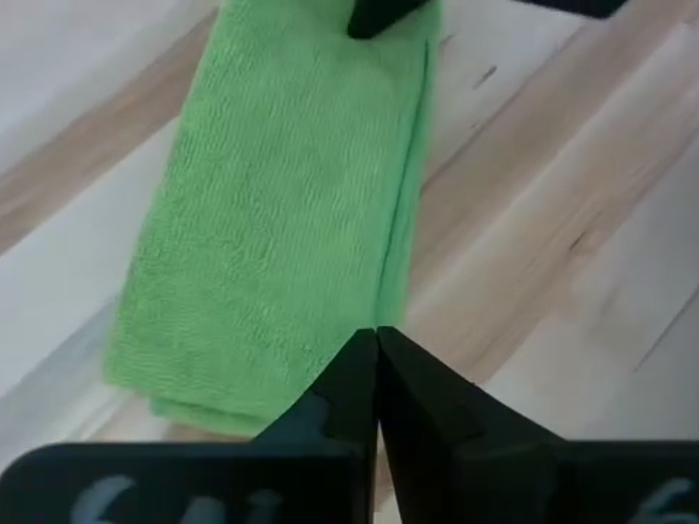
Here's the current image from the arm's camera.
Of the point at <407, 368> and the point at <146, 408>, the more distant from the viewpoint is the point at <146, 408>.
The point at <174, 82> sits 20.8 cm from the camera.
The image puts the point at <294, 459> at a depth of 3.4 cm.
